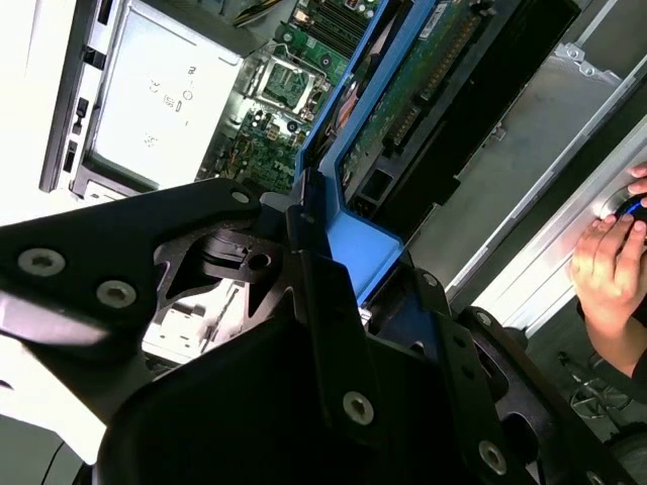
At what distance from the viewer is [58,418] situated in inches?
2.61

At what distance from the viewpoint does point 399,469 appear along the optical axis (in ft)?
0.217

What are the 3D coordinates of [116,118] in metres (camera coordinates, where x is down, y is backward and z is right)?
(-0.088, -0.286, -0.148)

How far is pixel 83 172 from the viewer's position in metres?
0.297

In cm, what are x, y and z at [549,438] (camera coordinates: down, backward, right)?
(4.6, -9.1, 5.2)

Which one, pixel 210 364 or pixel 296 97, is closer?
pixel 210 364

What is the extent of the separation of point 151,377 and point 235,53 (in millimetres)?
251

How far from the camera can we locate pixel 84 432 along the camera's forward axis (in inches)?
2.51

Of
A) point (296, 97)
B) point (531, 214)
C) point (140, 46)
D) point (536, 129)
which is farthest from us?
point (296, 97)

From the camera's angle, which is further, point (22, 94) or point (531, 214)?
point (22, 94)

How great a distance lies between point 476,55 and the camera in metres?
0.111

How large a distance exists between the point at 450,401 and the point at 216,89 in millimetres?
261

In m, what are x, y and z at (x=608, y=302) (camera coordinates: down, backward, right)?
(0.080, -0.511, 0.369)

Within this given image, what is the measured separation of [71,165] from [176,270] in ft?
0.848

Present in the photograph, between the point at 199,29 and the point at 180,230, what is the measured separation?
0.765 ft

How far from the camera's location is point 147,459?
5.2 cm

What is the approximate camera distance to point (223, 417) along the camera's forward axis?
61 mm

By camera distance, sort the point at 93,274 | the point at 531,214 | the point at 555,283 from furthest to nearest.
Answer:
the point at 555,283
the point at 531,214
the point at 93,274

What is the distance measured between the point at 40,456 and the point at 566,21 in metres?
1.497

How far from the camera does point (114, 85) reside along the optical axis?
0.274 meters

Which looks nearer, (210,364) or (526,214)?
(210,364)

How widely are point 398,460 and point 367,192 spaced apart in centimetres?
8.5

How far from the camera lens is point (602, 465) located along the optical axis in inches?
3.36
